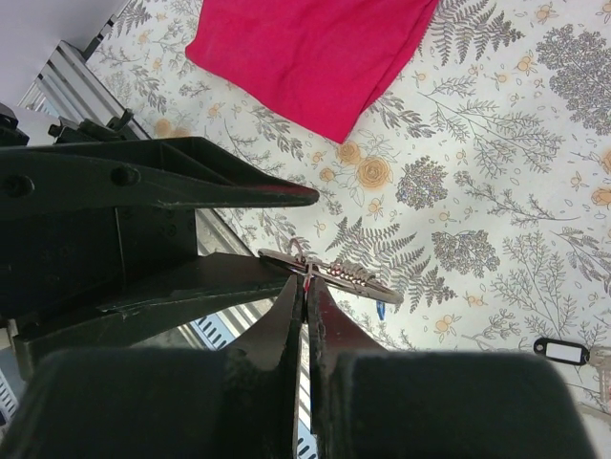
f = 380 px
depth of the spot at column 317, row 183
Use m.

approximately 0.475 m

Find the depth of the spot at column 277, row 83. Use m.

approximately 0.485 m

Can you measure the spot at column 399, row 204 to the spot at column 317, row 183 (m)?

approximately 0.106 m

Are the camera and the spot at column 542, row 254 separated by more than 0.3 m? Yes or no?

yes

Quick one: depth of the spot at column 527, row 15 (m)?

approximately 0.413 m

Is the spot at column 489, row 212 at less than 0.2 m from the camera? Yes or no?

no

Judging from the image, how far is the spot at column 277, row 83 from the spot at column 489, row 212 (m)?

approximately 0.304 m

